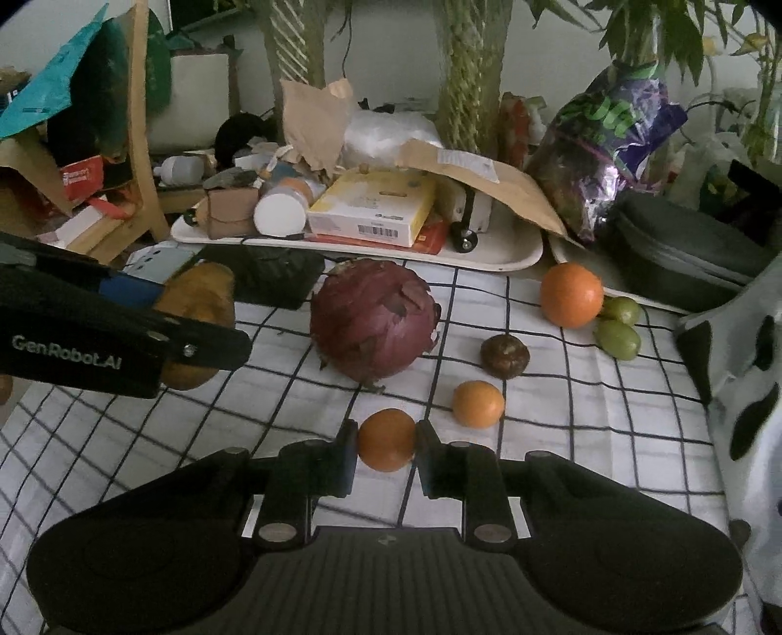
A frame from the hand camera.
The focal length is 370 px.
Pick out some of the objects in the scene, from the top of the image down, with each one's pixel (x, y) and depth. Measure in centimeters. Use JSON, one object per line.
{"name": "purple plastic bag", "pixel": [600, 144], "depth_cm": 26.7}
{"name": "white plastic bottle", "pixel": [180, 171], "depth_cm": 70.6}
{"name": "brown paper envelope", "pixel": [515, 188], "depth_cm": 30.2}
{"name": "yellow white box", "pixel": [389, 207], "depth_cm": 34.0}
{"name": "white tray", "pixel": [510, 243], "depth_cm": 34.6}
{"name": "white tray", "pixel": [563, 251], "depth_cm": 32.2}
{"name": "large orange", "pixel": [572, 296], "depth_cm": 24.5}
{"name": "green fruit", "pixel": [626, 310], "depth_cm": 25.1}
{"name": "green fruit", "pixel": [618, 339], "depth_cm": 23.8}
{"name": "dark brown round fruit", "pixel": [503, 356], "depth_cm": 23.1}

